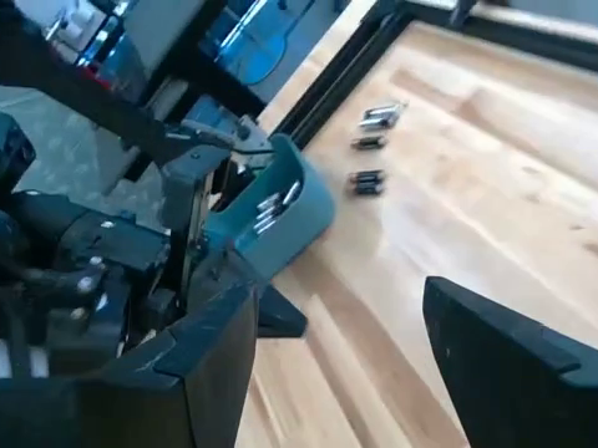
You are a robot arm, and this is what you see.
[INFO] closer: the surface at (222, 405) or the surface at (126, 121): the surface at (222, 405)
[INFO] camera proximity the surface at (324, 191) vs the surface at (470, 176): the surface at (470, 176)
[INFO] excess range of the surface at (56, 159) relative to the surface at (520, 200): 165 centimetres
